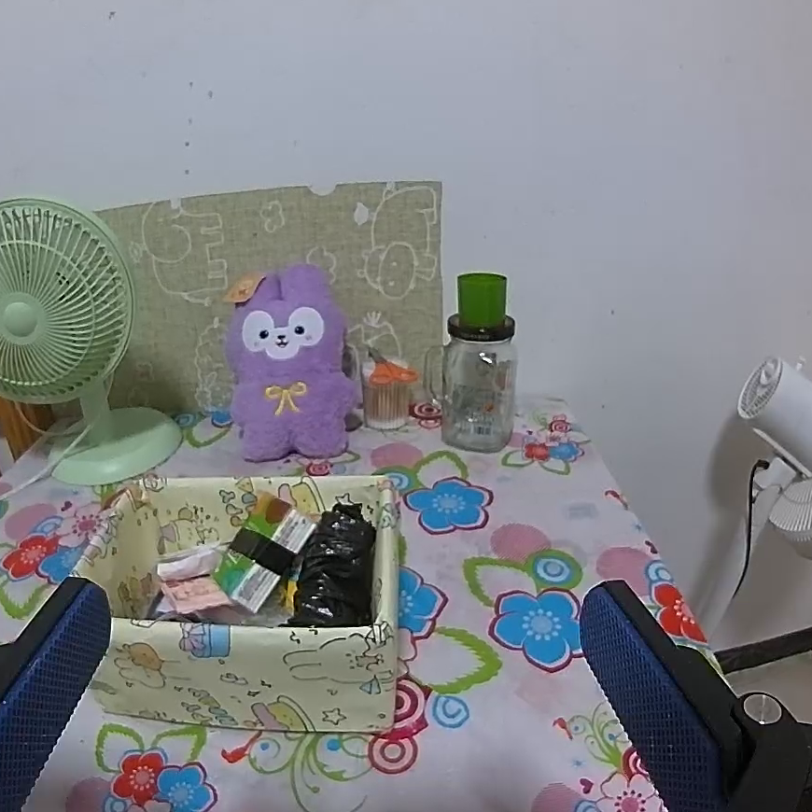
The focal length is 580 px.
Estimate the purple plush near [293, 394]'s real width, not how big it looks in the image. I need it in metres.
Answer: 0.122 metres
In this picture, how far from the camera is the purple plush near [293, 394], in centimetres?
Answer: 61.3 centimetres
